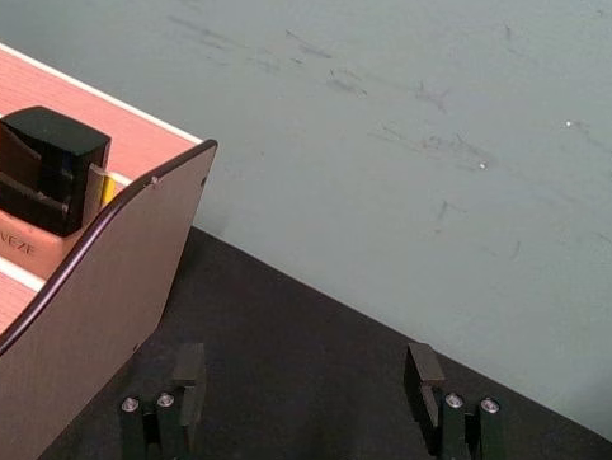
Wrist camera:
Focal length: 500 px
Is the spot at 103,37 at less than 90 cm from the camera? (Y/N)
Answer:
Y
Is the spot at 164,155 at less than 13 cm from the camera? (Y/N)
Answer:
N
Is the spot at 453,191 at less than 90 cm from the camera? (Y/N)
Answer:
Y
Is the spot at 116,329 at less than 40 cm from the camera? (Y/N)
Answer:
Y
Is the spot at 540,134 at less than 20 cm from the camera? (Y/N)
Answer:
N
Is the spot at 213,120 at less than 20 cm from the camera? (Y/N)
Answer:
N
